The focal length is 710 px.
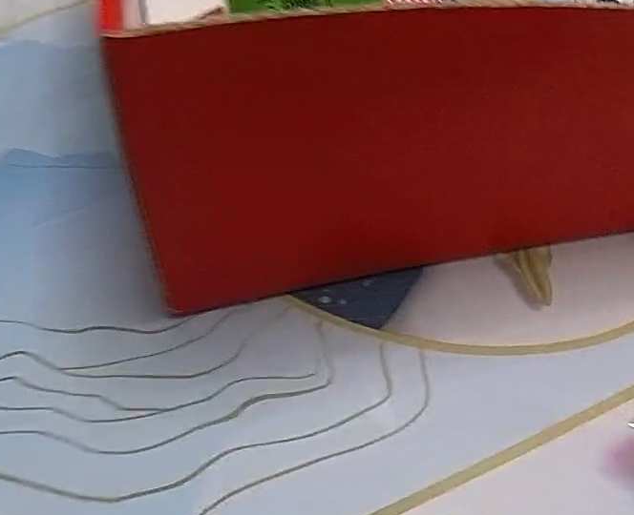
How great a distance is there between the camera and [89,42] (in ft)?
1.040

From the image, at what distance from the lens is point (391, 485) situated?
192mm

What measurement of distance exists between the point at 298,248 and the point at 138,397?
0.065 metres

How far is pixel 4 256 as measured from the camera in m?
0.243

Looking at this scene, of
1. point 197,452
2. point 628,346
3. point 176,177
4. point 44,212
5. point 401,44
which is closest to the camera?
point 401,44

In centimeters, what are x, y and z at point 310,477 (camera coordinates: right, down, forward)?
(-0.2, 6.1, 19.4)

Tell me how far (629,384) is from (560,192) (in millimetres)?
66

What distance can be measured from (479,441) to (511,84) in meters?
0.102

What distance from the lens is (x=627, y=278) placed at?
23.6cm

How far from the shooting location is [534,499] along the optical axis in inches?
7.41

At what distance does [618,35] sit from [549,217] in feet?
0.270

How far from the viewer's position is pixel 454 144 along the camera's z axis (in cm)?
18.6

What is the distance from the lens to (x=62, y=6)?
1.111ft

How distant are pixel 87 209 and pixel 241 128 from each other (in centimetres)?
11.1

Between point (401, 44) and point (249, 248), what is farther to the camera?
point (249, 248)

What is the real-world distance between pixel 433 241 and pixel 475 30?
0.286 ft

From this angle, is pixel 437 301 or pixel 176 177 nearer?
pixel 176 177

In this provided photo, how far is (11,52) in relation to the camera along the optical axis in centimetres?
31.6

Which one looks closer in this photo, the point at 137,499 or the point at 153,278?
the point at 137,499

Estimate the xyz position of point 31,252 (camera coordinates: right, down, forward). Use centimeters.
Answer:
(-10.2, -0.5, 24.3)

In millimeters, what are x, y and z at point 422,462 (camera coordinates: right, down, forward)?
(30, 58, 196)

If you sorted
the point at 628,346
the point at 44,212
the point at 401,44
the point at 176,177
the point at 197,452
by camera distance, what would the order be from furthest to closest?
1. the point at 44,212
2. the point at 628,346
3. the point at 197,452
4. the point at 176,177
5. the point at 401,44

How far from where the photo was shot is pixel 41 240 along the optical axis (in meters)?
0.246
